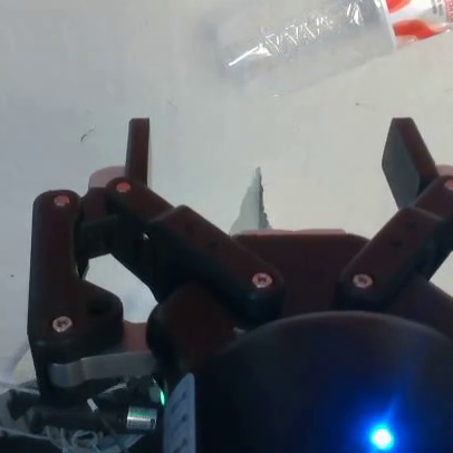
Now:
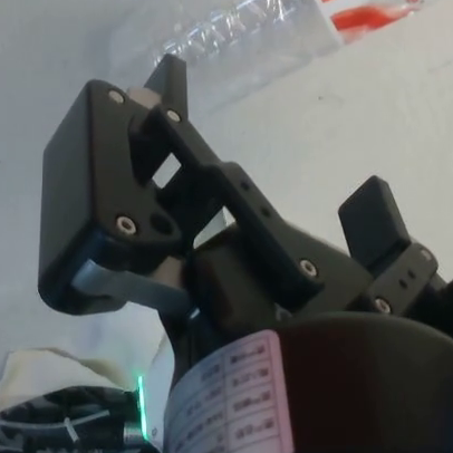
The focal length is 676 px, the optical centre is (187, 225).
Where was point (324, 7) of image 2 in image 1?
[389, 16]
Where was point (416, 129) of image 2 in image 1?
[427, 141]
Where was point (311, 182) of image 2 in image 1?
[337, 179]
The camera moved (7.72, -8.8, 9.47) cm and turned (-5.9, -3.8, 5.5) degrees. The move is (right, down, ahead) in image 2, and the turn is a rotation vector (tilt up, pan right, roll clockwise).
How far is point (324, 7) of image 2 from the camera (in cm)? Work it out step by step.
In image 1: (389, 16)
Lens distortion: small
Corrected for the turn = (389, 16) rotated by (5.9, 3.8, -5.5) degrees = (422, -91)
Disparity in x = 422 − 324 = 98 px
Pixels from centre = 422 − 187 = 235 px
Depth = (focal length × move right − pixels from centre × move ahead) / disparity = (676 × 7.72 − 235 × 9.47) / 98 = (5218.72 − 2225.45) / 98 = 2993.27 / 98 = 30.5 cm
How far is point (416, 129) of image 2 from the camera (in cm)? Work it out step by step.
In image 1: (427, 141)
Lens distortion: small
Corrected for the turn = (427, 141) rotated by (5.9, 3.8, -5.5) degrees = (471, 40)
Disparity in y = 40 − 129 = -89 px
Pixels from centre = 40 − 225 = -185 px
Depth = (focal length × move down − pixels from centre × move ahead) / disparity = (676 × (-8.8) − (-185) × 9.47) / (-89) = (-5948.8 − (-1751.95)) / (-89) = -4196.85 / (-89) = 47.2 cm
